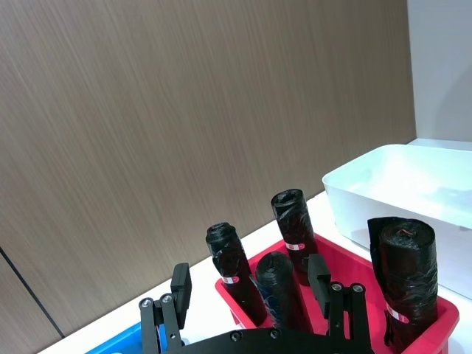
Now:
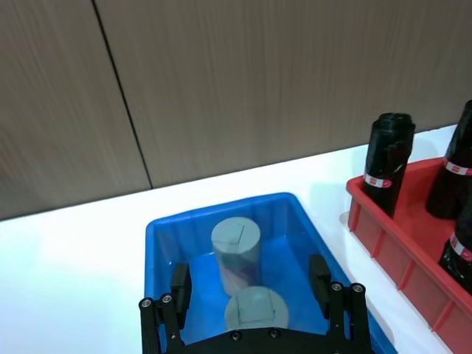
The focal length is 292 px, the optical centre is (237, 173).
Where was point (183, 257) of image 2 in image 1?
out of view
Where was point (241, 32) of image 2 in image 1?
[108, 182]
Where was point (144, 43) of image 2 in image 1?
[23, 215]
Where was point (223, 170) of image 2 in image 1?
[132, 296]
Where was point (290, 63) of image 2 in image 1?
[161, 190]
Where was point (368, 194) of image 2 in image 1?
[228, 290]
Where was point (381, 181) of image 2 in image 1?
[231, 279]
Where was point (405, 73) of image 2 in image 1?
[263, 167]
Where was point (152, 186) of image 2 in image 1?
[63, 335]
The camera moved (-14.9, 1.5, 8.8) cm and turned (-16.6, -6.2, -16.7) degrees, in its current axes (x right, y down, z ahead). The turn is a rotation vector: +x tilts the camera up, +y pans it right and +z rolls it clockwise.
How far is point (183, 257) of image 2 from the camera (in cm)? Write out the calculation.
Same point in image 1: out of view, so can't triangulate
Estimated depth ~ 35.8 cm
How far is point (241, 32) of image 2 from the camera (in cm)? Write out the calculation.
Same point in image 1: (108, 182)
Lens distortion: small
Corrected for the turn = (108, 182) rotated by (16.6, 6.2, 16.7) degrees = (154, 64)
Disparity in x = 154 - 241 = -87 px
Pixels from centre = 154 - 237 = -83 px
Depth = (focal length * move right - pixels from centre * move ahead) / disparity = (292 * (-14.9) - (-83) * 8.8) / (-87) = (-4350.8 - (-730.4)) / (-87) = -3620.4 / (-87) = 41.6 cm
